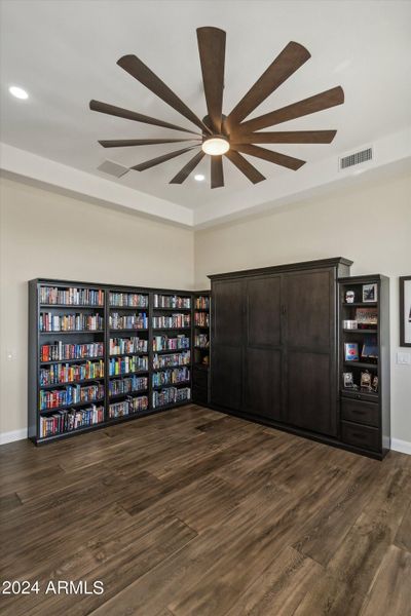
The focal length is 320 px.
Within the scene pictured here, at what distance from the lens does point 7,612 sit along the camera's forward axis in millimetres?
1672

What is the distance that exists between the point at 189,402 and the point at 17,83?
4.72 meters

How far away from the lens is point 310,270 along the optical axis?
12.9 feet

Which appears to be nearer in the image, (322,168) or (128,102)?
(128,102)

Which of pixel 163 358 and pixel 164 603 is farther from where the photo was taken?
pixel 163 358

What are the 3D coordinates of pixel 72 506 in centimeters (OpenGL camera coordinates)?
(-107, -160, -255)

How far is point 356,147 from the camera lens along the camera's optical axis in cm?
350

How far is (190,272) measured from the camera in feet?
19.9

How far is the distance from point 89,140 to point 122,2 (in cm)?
159

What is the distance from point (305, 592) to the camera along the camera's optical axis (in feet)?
5.85

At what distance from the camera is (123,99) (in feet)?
9.14

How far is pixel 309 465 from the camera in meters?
3.22

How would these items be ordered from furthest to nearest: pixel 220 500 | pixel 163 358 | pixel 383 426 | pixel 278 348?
pixel 163 358 → pixel 278 348 → pixel 383 426 → pixel 220 500

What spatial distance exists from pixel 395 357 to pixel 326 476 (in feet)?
5.29

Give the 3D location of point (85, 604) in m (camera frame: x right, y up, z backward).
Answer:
(-0.65, -1.61, -1.72)

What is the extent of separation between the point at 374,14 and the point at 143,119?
1625 mm

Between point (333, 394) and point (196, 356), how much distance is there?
259cm

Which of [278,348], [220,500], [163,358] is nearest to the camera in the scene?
[220,500]

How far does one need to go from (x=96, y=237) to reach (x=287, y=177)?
284 centimetres

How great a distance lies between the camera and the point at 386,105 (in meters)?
2.85

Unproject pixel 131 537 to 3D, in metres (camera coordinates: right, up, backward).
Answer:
(-0.52, -1.60, -2.21)

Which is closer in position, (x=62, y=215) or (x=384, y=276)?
(x=384, y=276)

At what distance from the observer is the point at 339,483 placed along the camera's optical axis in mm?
2895
